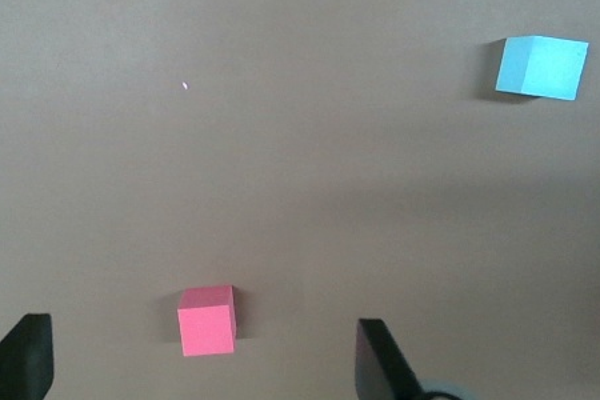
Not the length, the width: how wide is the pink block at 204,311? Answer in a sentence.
The pink block at 204,311 is roughly 0.065 meters across.

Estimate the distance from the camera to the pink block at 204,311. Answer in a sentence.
Seen from the camera, the pink block at 204,311 lies at a depth of 0.596 meters.

